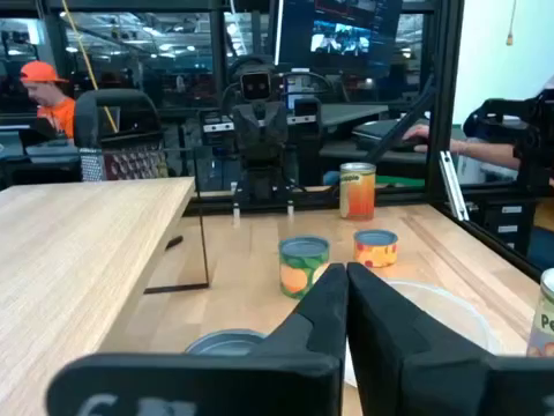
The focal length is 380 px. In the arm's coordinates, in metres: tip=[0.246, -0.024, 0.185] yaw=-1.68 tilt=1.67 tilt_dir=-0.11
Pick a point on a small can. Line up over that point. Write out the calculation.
Small can: pixel (375, 242)
Where the gripper would land: (338, 395)
Error right in the picture ≈ 0.085 m
Error up in the picture ≈ 0.403 m
Picture right, in the arm's axes = (cos(yaw), sin(yaw)) = (cos(-1.68), sin(-1.68)) = (-0.109, -0.994)
Picture up, in the arm's axes = (-sin(yaw), cos(yaw)) = (0.994, -0.109)
Move = error right · picture right + error up · picture up = 0.085 · (-0.109, -0.994) + 0.403 · (0.994, -0.109) = (0.391, -0.128) m
New position = tip + move = (0.246, -0.024) + (0.391, -0.128) = (0.637, -0.152) m
Length of the move = √(0.391² + (-0.128)²) = 0.411 m
Lined up already (within 0.02 m)? 0.411 ≥ 0.02, so no
